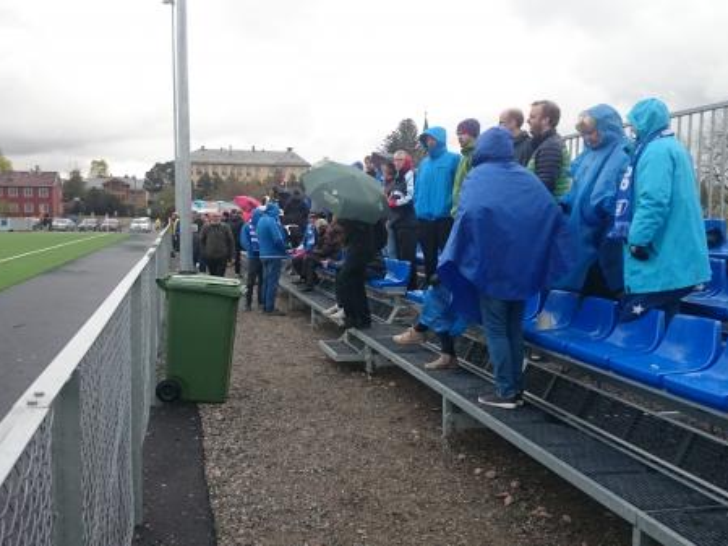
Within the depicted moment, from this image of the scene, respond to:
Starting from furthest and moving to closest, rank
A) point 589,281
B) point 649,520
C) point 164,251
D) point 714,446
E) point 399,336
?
point 164,251 → point 399,336 → point 589,281 → point 714,446 → point 649,520

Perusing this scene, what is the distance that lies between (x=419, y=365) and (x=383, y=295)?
3.70m

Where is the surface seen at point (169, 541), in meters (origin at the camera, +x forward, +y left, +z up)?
(4.36, 1.10, -1.51)

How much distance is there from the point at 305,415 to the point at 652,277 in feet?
10.8

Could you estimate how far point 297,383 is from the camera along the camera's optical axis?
27.4 ft

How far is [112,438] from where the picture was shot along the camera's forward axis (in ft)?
10.8

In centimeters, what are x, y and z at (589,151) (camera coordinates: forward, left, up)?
(627, -182, 98)

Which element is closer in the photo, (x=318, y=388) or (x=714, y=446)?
(x=714, y=446)

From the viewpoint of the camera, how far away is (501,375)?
5.45 m

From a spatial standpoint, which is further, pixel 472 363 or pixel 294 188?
pixel 294 188

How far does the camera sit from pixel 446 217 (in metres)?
7.91

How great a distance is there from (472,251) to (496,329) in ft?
1.87

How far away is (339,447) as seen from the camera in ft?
19.8

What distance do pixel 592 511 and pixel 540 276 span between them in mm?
1575

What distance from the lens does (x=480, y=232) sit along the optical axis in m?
5.32

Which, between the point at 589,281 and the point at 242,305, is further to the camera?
the point at 242,305

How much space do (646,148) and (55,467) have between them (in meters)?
4.39

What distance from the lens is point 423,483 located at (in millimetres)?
5238

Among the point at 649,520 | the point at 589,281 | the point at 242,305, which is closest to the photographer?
the point at 649,520

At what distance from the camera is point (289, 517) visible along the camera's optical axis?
4.69 meters

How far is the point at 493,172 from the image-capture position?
5450 mm

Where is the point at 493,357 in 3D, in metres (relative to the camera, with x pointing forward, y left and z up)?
(5.45, -0.91, -0.59)

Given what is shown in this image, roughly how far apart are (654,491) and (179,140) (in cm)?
941
